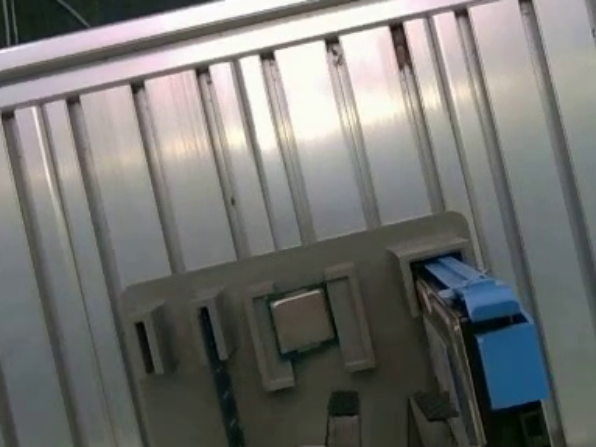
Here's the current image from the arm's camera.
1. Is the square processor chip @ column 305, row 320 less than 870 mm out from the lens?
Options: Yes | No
Yes
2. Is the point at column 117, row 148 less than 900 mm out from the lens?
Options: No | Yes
Yes
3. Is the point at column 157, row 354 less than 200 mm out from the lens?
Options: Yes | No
No
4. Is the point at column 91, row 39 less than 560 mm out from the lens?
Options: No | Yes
Yes
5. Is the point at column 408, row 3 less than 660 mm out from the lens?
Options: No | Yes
Yes
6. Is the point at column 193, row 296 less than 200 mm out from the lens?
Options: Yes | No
No
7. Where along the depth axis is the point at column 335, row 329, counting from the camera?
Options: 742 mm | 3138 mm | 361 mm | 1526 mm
361 mm
